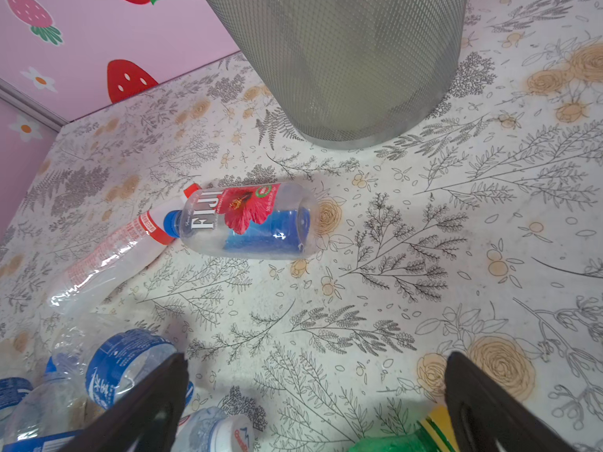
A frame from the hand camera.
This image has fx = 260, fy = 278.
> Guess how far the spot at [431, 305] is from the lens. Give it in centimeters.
20.8 centimeters.
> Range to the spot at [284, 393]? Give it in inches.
It's about 9.1 inches away.
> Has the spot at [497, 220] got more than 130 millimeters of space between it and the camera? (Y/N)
Y
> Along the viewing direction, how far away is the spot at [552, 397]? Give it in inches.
Its depth is about 6.3 inches.
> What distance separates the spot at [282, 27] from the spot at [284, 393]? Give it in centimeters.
Somewhere around 26.9 centimeters.
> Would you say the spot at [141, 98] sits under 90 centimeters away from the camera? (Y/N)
Y
